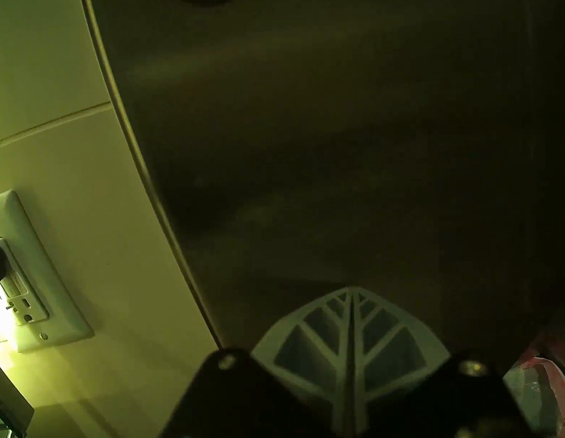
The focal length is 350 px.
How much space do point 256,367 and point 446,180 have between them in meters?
0.232

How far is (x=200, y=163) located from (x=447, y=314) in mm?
261

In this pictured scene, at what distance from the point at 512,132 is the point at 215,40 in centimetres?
23.5

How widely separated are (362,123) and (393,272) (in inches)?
5.13

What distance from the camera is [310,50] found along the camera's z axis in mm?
214

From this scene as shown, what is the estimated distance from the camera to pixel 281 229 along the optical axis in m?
0.261

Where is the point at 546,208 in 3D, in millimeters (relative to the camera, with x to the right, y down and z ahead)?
(244, -8, 281)

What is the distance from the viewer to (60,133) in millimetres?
230

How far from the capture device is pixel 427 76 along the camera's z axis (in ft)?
0.743

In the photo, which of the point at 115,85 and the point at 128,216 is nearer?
the point at 115,85

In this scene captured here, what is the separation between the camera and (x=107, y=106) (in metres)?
0.227

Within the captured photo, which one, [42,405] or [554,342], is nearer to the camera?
[42,405]

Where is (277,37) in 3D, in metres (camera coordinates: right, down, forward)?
(-0.006, -0.113, 0.210)

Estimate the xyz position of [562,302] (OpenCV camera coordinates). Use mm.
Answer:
(315, 101, 336)

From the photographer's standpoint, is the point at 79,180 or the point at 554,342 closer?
the point at 79,180

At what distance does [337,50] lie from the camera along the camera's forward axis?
0.215 m

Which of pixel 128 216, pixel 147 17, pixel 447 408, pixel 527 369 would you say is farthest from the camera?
pixel 527 369

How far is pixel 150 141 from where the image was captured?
228 millimetres

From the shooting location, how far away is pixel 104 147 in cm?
23.7

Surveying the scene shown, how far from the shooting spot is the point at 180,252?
263mm

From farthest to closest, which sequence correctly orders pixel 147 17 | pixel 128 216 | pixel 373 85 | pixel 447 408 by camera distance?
1. pixel 128 216
2. pixel 373 85
3. pixel 147 17
4. pixel 447 408

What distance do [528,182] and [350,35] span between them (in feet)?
0.663

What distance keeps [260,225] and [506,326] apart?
11.48 inches
